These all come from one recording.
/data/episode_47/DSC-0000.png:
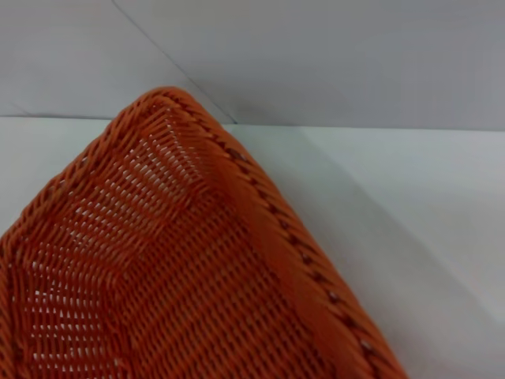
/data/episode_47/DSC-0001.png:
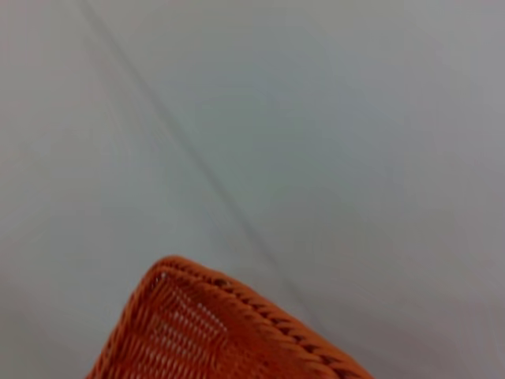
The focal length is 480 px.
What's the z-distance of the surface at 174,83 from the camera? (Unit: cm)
35.4 cm
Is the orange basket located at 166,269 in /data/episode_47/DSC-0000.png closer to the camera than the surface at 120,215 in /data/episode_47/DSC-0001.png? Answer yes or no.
yes
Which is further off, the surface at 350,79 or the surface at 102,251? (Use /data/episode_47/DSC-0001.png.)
the surface at 102,251
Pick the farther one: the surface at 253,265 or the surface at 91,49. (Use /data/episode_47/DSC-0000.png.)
the surface at 91,49
